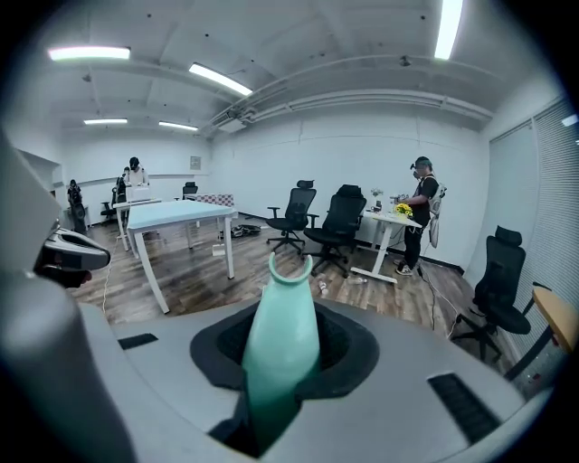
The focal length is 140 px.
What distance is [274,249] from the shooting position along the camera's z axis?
201.2cm

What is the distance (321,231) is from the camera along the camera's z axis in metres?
1.75

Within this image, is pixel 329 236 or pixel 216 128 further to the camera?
pixel 216 128

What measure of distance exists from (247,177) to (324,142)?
2528 millimetres

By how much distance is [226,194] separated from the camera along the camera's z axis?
3.29m

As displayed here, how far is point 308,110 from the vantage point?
2.63m

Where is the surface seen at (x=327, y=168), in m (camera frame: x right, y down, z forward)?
(0.847, -1.278, 2.694)

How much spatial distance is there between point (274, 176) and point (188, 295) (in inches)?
126.63

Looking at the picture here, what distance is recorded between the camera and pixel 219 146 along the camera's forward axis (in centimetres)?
472.3

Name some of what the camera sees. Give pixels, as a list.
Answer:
- teal handle grip (278,335)

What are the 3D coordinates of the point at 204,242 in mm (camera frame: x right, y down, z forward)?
(-1454, 242, 2186)

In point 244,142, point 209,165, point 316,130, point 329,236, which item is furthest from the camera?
point 209,165

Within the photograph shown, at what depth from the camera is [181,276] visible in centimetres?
126.6

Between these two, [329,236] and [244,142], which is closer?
[329,236]

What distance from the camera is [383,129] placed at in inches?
75.74

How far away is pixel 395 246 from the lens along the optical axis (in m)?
2.27

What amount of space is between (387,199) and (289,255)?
80.39 inches

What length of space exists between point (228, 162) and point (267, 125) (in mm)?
2046
